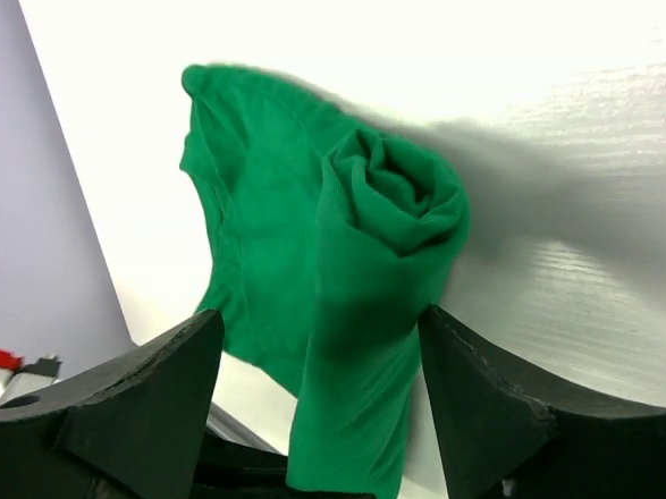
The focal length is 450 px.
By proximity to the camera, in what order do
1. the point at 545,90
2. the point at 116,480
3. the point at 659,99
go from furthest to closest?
the point at 545,90 → the point at 659,99 → the point at 116,480

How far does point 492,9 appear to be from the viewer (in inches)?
6.08

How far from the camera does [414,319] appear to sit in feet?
0.51

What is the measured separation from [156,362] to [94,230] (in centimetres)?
64.5

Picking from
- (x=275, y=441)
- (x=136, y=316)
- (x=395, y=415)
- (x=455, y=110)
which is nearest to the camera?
(x=455, y=110)

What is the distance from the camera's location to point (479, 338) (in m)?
0.11

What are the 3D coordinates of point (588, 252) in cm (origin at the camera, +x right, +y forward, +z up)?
(9.0, 15.7, -0.1)

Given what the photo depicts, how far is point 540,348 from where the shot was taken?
182mm

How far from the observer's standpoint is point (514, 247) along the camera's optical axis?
0.580 feet

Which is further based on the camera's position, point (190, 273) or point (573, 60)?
point (190, 273)

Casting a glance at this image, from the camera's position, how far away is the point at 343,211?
0.14 meters

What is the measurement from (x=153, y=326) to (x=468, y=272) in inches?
19.17

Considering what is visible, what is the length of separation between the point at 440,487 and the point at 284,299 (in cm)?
14.6

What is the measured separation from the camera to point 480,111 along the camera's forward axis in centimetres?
16.9

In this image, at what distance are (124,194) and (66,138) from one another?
182mm

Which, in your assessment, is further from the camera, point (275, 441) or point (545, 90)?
point (275, 441)

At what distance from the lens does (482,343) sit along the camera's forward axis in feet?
0.35

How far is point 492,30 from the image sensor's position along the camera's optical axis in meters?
0.16

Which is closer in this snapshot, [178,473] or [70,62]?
[178,473]

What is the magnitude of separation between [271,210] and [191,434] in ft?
0.56

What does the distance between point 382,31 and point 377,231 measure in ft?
0.33

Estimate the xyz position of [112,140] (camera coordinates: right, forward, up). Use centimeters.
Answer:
(-22.9, 46.7, 11.4)

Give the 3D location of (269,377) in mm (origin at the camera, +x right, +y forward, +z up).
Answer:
(-53, 373, -107)
